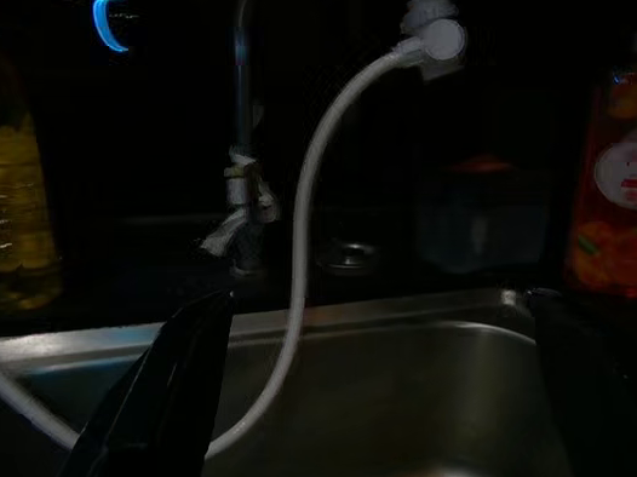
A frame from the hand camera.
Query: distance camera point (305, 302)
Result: 44.9 cm.
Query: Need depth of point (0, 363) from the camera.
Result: 38.5 cm.
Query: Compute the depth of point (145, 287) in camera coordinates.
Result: 45.3 cm.
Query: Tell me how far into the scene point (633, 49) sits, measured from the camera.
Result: 41.0 cm.
